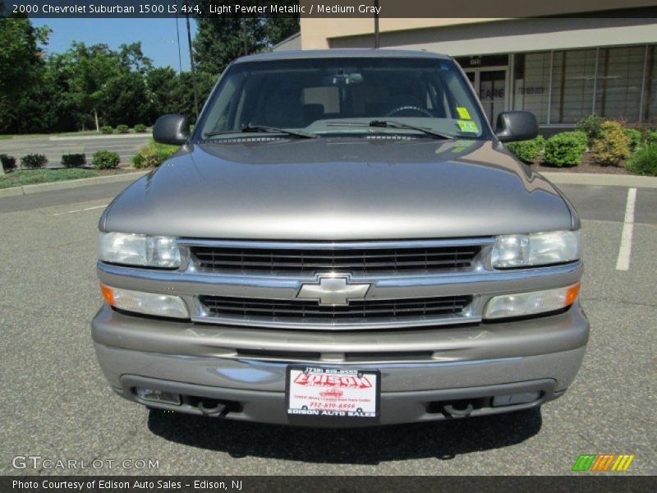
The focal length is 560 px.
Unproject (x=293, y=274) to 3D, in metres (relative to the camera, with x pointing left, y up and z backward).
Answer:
(0.13, -0.11, -2.11)

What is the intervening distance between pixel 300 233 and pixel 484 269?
28.3 inches

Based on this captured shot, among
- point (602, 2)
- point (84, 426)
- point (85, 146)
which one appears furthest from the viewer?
point (85, 146)

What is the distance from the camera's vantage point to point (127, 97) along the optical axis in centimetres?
5397

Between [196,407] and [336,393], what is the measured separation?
23.5 inches

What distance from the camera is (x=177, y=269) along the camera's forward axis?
2205 mm

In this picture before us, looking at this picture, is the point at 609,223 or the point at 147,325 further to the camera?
the point at 609,223

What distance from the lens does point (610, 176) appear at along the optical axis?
11.0 meters

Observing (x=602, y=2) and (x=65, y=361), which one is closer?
(x=65, y=361)

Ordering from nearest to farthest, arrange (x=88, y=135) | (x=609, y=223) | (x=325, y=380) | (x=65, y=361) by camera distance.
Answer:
(x=325, y=380), (x=65, y=361), (x=609, y=223), (x=88, y=135)

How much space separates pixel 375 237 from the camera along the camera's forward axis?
2.05m

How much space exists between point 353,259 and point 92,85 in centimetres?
5510

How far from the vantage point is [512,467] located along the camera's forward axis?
245 centimetres

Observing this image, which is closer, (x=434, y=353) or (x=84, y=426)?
(x=434, y=353)

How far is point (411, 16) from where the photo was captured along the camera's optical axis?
19219 mm

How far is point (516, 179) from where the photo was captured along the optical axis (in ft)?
8.09

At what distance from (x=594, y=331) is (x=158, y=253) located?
10.3ft

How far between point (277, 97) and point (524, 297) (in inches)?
81.2

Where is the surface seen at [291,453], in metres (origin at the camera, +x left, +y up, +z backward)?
(0.17, -0.95, -2.57)

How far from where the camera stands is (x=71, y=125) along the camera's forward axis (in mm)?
55906

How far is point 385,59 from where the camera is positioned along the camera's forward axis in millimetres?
3748

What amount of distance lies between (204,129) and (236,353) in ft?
5.83

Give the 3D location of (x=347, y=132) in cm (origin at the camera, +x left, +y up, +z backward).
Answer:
(-11, 64, -317)
